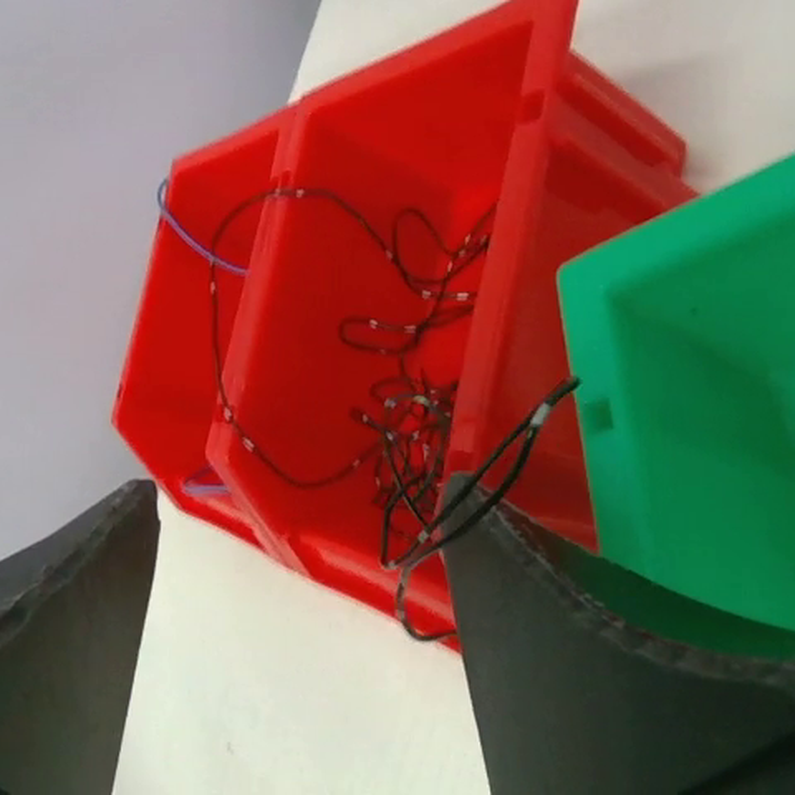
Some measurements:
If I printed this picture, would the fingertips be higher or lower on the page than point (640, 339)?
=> Lower
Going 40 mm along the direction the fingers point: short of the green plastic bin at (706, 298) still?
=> No
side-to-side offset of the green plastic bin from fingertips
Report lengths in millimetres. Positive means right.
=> 83
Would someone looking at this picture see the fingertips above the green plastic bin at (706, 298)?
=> No
